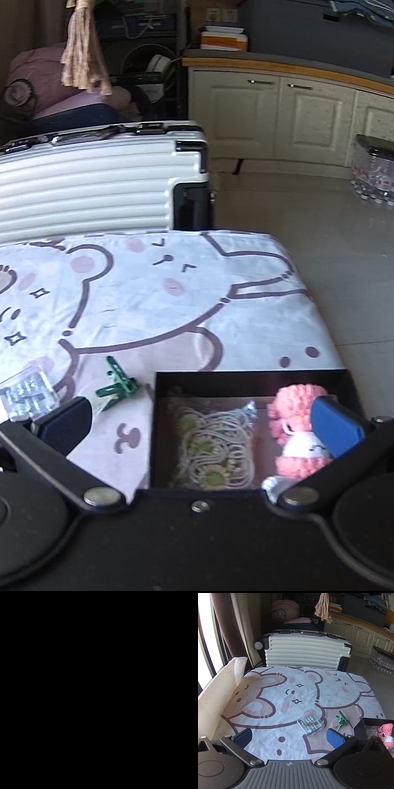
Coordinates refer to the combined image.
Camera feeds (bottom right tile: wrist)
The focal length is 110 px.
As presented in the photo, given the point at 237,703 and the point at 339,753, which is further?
the point at 237,703

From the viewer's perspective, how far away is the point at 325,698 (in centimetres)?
44.3

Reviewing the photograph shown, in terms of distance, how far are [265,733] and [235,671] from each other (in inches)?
12.62

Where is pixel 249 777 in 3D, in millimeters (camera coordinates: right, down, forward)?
(-22, 43, 40)

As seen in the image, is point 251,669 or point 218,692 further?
point 251,669

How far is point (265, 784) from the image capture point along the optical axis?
0.037m

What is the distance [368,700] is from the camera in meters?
0.422

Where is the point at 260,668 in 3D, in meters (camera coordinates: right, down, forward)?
(-0.198, -0.124, 0.594)

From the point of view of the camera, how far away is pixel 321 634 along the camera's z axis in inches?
21.84

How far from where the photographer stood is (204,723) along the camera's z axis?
0.845 ft

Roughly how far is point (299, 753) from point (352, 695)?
338 millimetres

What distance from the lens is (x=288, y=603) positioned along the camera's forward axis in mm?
600

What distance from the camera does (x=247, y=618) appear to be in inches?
15.88

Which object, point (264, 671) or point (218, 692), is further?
point (264, 671)

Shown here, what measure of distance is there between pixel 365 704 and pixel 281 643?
491mm

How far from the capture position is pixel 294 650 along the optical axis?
1.848 ft

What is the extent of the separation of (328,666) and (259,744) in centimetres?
52.4
